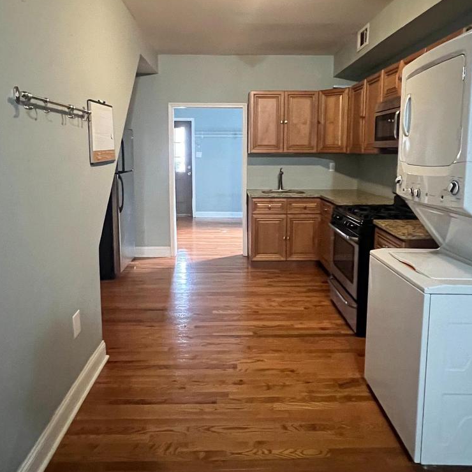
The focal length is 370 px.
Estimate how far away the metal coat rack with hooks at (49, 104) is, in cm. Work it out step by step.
Edges: (11, 95), (88, 119)
True size ≈ 36.4 cm
Size in the image = √((88 - 11)² + (119 - 95)²) = 81 px
Distance = focal length · true size / size in the image = 370 · 36.4 / 81 = 166.3 cm
